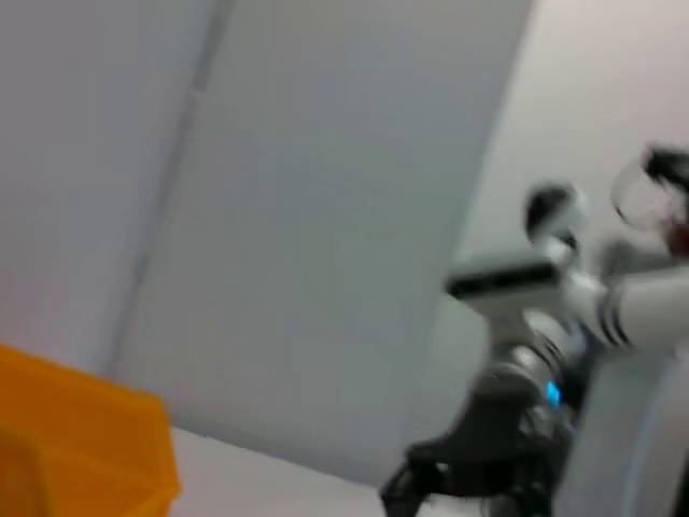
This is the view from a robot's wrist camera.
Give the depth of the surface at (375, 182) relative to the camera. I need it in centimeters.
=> It's roughly 85.6 centimeters from the lens.
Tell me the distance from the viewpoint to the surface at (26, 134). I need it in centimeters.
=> Roughly 57.4 centimeters from the viewpoint.
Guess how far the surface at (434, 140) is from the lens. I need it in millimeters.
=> Roughly 847 millimeters from the viewpoint.
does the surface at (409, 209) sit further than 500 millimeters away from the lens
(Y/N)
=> Y
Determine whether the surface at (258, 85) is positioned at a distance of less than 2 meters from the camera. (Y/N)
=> Y
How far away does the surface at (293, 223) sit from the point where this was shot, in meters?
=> I'd estimate 0.867 meters.
